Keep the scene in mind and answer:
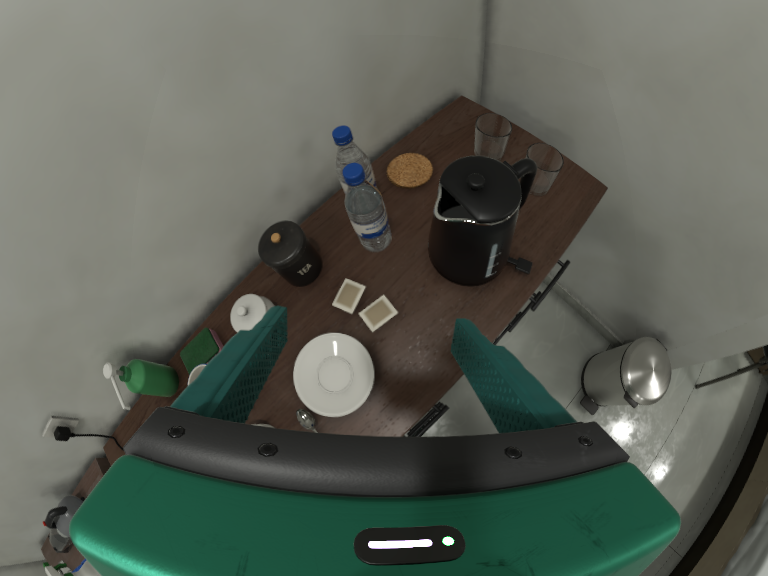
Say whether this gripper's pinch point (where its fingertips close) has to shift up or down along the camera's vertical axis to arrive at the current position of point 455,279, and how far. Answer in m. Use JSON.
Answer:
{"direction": "up", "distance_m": 0.043}

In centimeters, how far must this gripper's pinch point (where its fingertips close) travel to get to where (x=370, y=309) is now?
37.9

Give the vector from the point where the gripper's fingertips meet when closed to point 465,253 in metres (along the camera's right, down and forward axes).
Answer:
(0.133, -0.080, 0.275)

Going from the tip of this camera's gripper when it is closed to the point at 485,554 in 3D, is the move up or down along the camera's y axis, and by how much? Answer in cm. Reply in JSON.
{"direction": "down", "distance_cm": 1.8}

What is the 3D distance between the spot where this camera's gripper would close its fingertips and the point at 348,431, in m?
0.395

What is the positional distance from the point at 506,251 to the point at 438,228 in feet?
0.409

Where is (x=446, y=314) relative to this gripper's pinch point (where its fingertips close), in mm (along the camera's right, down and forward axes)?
(121, 20, 367)

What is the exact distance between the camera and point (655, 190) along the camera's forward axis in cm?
59.4

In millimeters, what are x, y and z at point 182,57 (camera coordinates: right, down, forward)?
(-255, -292, 278)

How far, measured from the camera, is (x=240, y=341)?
139mm

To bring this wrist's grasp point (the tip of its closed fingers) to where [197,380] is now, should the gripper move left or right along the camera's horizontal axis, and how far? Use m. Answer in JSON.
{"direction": "left", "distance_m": 0.061}

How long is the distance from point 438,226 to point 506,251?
0.126 meters

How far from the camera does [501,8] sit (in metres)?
0.538

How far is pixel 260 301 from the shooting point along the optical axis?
1.828 ft

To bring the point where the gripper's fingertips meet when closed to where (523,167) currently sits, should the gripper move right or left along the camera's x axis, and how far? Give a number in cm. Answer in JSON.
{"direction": "right", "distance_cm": 22.0}

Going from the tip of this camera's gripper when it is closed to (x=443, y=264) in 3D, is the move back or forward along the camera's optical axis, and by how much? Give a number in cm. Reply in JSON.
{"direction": "forward", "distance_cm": 34.4}

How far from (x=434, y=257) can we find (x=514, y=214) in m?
0.184

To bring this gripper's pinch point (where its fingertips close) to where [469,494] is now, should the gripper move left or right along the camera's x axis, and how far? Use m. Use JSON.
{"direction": "right", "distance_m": 0.026}

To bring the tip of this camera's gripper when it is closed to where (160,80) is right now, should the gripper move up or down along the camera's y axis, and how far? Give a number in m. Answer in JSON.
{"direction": "up", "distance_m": 0.290}

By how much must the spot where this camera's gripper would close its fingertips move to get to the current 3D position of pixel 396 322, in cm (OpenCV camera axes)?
(3.1, 3.5, 37.5)
